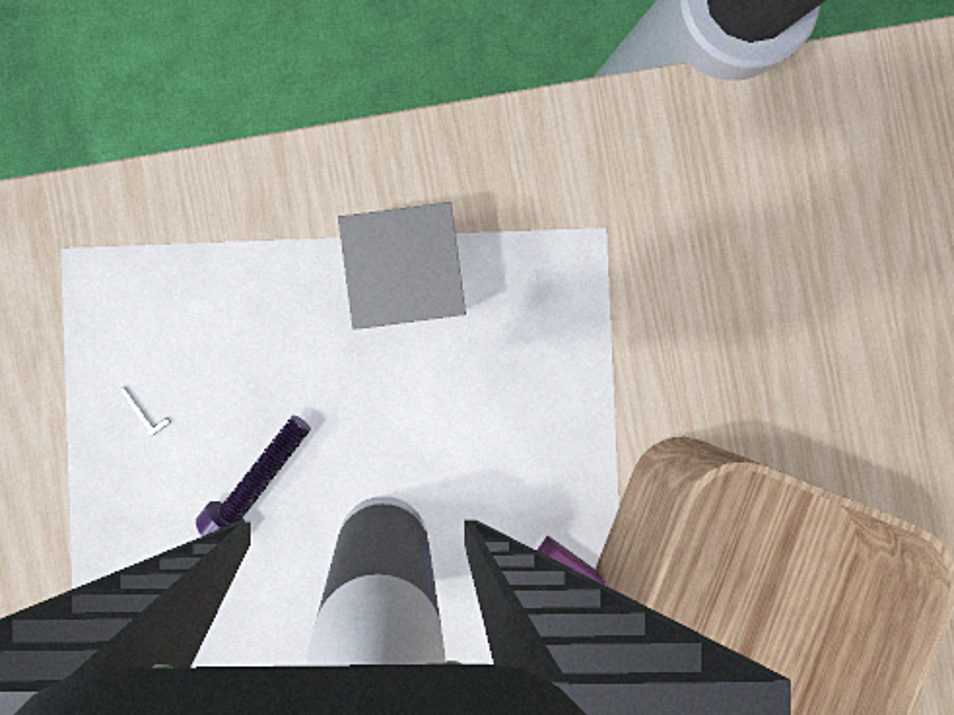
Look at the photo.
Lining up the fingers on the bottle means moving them 0.004 m right and 0.055 m down.
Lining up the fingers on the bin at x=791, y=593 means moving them 0.271 m right and 0.119 m down.
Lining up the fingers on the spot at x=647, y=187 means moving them 0.180 m right and 0.148 m up.
